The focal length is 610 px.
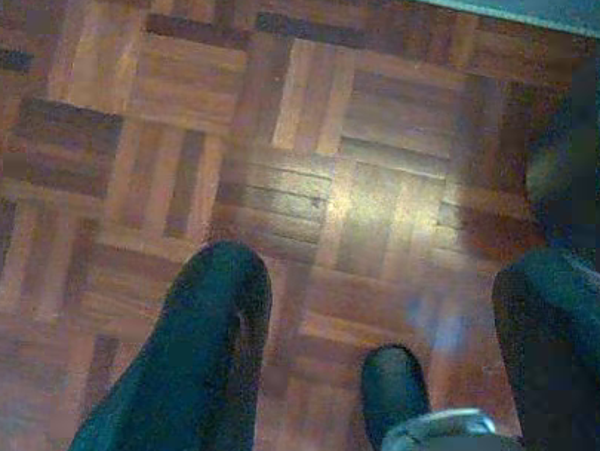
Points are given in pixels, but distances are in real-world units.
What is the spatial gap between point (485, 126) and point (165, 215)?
37.4cm

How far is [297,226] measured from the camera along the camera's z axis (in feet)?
2.222

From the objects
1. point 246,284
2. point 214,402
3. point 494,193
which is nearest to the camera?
point 214,402

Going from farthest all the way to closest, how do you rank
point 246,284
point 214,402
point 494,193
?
point 494,193 → point 246,284 → point 214,402

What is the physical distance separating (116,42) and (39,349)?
0.363 m

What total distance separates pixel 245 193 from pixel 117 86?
19.5cm

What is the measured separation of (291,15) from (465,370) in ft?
1.457

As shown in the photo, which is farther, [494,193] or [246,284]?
[494,193]

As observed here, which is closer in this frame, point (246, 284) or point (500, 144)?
point (246, 284)

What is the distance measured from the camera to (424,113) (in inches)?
26.44

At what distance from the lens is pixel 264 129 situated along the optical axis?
0.689 m

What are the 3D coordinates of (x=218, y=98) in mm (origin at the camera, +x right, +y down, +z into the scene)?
(-92, -144, 698)

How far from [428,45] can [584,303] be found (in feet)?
2.122

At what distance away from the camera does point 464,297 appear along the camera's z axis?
65.1cm

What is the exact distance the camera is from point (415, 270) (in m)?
0.659

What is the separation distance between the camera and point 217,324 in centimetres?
7.4

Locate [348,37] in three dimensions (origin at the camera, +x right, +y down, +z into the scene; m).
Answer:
(0.056, -0.212, 0.686)

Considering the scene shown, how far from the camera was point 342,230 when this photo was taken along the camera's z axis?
67.1 centimetres

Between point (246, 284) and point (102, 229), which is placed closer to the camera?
point (246, 284)

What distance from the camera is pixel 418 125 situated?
2.203 feet

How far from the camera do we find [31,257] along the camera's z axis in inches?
27.88

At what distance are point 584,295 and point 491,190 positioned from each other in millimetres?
608

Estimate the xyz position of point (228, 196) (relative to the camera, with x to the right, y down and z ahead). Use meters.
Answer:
(-0.079, -0.032, 0.688)
